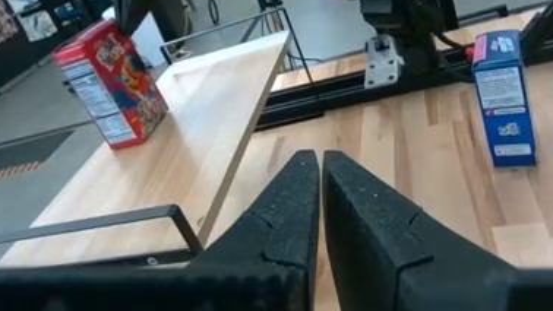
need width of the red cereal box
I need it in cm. roughly 7.9 centimeters
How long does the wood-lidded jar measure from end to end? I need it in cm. not found
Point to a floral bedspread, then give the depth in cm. not in view
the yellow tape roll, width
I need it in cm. no yellow tape roll in this image
